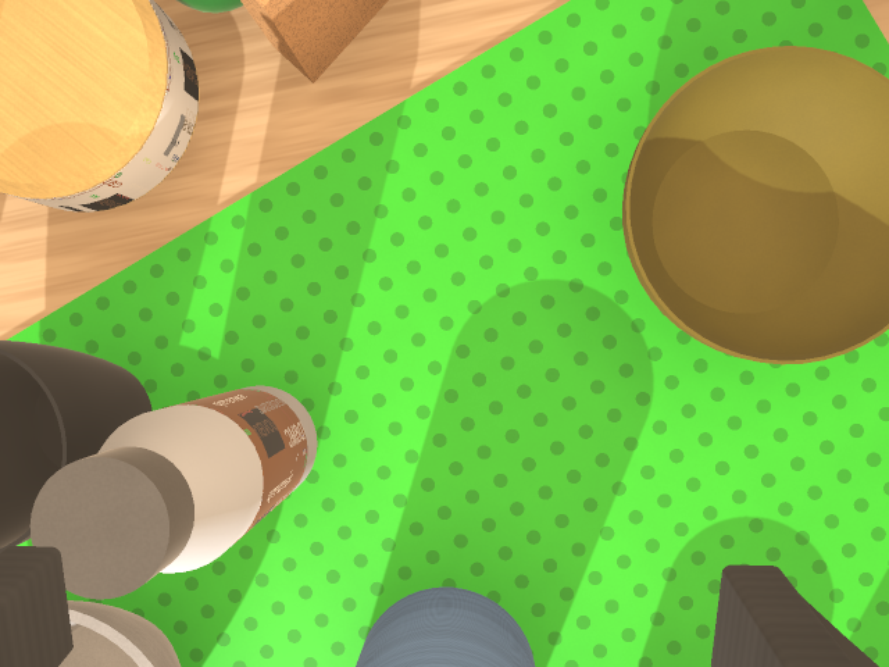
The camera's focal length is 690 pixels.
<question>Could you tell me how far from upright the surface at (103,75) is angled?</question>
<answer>90°.</answer>
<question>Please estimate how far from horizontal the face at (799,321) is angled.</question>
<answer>51°.</answer>
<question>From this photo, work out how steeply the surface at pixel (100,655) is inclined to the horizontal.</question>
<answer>0°.</answer>
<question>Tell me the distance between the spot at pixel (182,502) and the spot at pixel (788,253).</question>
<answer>0.210 m.</answer>
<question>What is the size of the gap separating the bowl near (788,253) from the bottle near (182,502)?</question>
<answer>0.121 m.</answer>
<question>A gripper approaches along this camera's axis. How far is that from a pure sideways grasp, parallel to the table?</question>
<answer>88°.</answer>
